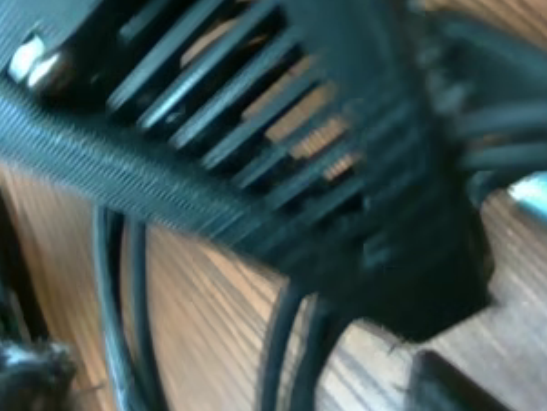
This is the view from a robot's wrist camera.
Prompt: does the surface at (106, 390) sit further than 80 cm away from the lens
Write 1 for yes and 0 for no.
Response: 0

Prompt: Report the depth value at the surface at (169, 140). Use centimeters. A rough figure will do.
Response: Approximately 8 cm.

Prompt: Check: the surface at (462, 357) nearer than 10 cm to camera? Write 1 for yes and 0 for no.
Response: 0

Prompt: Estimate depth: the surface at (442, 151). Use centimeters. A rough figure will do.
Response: Approximately 7 cm.

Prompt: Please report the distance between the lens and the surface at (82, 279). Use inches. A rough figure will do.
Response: Approximately 16 in.

